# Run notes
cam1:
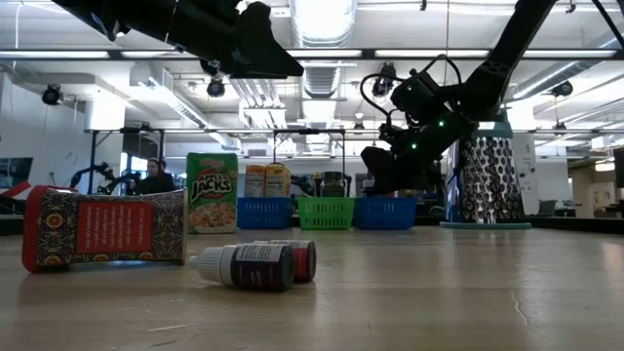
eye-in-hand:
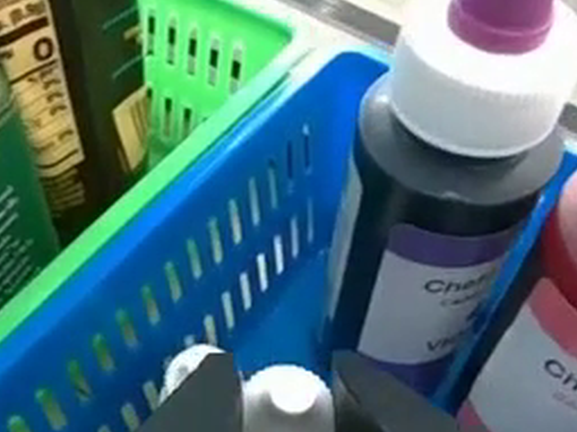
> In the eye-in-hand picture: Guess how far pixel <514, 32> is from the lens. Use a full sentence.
The z-distance from the camera to pixel <514, 32> is 0.107 meters.
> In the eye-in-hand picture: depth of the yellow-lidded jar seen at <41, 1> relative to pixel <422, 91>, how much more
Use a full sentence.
Along the optical axis, the yellow-lidded jar seen at <41, 1> is offset behind pixel <422, 91> by 0.029 meters.
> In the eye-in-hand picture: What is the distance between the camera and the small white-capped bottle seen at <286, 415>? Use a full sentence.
Seen from the camera, the small white-capped bottle seen at <286, 415> lies at a depth of 0.098 meters.
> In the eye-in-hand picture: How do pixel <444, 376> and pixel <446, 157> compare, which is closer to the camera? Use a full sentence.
Of pixel <444, 376> and pixel <446, 157>, the camera is closer to pixel <446, 157>.
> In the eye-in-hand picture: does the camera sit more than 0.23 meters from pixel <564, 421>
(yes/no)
No.
